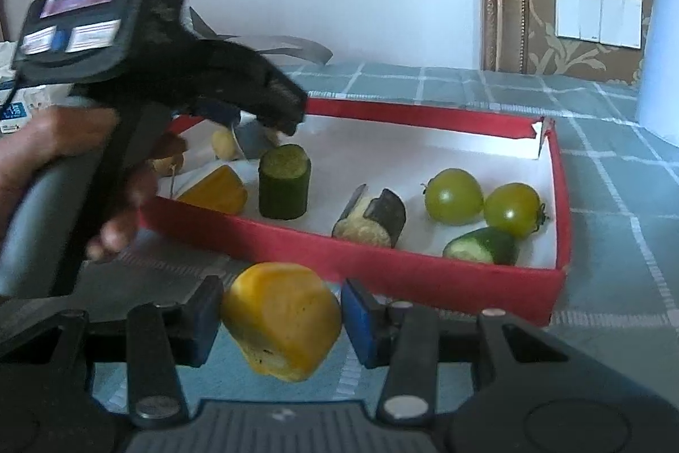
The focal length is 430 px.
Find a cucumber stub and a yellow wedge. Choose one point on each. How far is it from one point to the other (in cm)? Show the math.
Cucumber stub: pixel (284, 188), depth ≈ 26.0 cm
Yellow wedge: pixel (214, 188), depth ≈ 26.7 cm
Difference across the image ≈ 4.4 cm
Depth difference = 26.7 - 26.0 = 0.7 cm
Total distance = √(difference across the image² + depth difference²) = √(4.4² + 0.7²) = 4.5 cm
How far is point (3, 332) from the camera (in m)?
0.19
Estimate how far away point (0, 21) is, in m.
1.04
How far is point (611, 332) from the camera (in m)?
0.15
